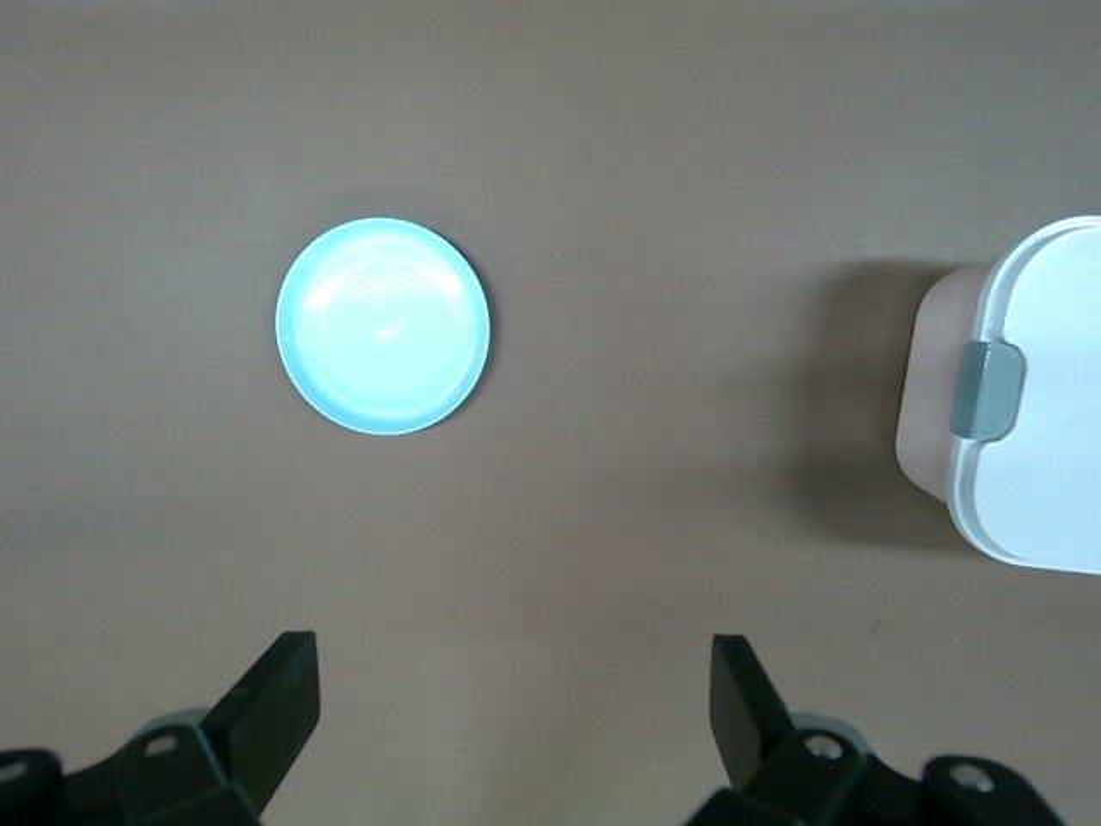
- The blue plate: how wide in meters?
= 0.185
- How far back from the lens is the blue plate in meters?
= 0.585
